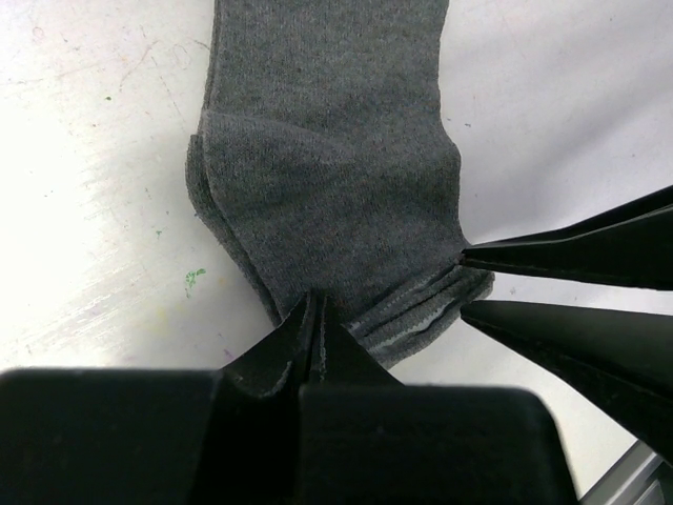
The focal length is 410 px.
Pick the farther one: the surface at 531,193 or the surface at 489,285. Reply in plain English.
Looking at the surface at 531,193 and the surface at 489,285, the one further back is the surface at 531,193.
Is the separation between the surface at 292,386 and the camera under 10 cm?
Yes.
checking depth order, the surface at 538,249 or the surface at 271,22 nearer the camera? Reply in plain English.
Looking at the surface at 538,249 and the surface at 271,22, the camera sits closer to the surface at 538,249.
